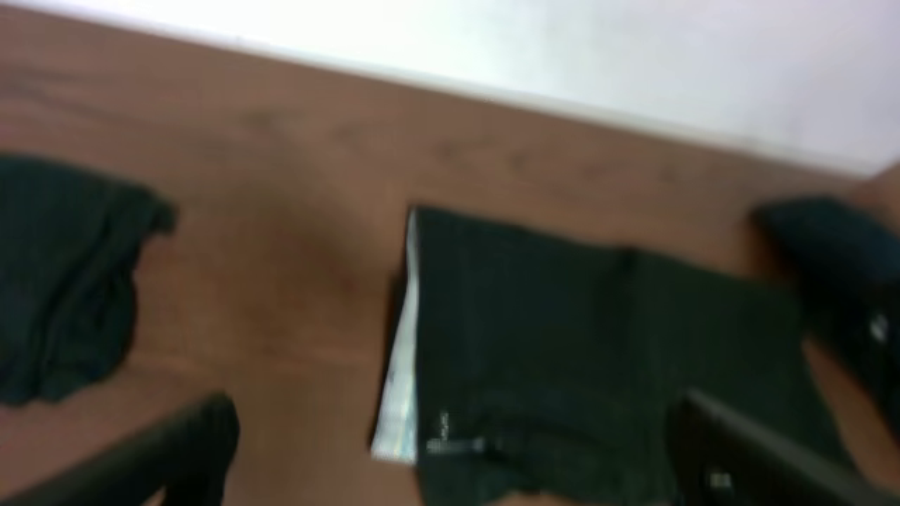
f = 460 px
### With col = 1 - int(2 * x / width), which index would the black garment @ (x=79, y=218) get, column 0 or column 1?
Column 1

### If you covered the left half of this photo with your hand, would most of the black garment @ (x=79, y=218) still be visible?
No

